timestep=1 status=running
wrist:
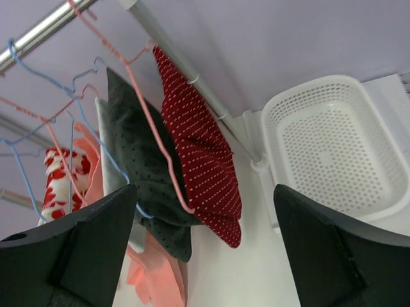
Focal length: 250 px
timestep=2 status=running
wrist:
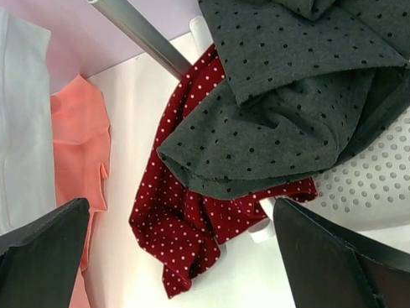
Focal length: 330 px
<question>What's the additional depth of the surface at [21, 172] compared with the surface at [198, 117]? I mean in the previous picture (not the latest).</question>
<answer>0.389m</answer>
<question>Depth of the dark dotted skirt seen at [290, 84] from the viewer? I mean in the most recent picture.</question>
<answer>0.308m</answer>
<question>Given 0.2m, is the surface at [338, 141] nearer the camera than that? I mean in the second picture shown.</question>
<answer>nope</answer>
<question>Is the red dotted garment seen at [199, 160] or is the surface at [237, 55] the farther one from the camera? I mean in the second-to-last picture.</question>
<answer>the surface at [237, 55]</answer>
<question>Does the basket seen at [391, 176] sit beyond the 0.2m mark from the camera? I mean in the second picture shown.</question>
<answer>yep</answer>
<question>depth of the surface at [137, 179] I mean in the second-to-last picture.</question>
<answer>0.426m</answer>
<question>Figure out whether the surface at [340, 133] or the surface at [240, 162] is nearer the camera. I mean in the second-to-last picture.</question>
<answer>the surface at [340, 133]</answer>
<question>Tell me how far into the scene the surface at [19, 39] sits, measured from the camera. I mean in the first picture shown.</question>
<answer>0.307m</answer>
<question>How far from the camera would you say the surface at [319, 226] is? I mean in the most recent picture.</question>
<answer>0.108m</answer>
